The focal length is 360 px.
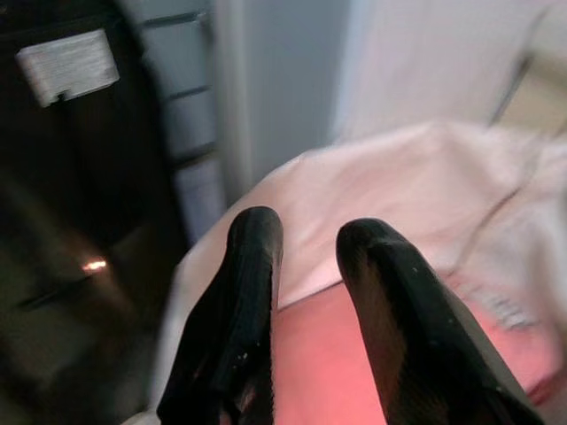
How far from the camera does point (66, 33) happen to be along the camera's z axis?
0.277m

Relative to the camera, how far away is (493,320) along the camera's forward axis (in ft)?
0.936

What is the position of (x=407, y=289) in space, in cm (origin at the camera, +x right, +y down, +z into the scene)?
(2.2, 1.5, 6.5)

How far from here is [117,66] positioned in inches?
12.49

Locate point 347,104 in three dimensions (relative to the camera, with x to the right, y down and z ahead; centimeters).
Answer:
(4.1, -6.7, 23.3)

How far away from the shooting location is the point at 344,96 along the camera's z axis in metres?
0.228

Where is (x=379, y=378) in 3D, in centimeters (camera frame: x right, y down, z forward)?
(2.0, 3.6, 7.5)

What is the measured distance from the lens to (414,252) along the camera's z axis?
7.8cm

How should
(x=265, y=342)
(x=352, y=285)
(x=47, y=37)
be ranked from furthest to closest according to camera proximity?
(x=47, y=37) > (x=352, y=285) > (x=265, y=342)

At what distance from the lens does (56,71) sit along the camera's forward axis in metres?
0.283

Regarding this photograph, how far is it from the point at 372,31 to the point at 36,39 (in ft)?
0.795

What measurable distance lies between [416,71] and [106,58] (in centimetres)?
25.5

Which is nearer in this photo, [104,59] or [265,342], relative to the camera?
[265,342]

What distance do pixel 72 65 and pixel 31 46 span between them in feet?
0.095

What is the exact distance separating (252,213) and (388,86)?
185 millimetres

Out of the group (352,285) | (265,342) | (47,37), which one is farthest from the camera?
(47,37)

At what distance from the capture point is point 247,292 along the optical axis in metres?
0.064

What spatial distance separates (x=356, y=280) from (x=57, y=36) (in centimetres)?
30.5

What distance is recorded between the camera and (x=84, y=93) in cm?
30.6

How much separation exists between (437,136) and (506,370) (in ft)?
0.758

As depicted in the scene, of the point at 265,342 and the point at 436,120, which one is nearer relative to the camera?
the point at 265,342

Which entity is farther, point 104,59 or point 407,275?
point 104,59

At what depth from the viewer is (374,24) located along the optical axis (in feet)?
0.678
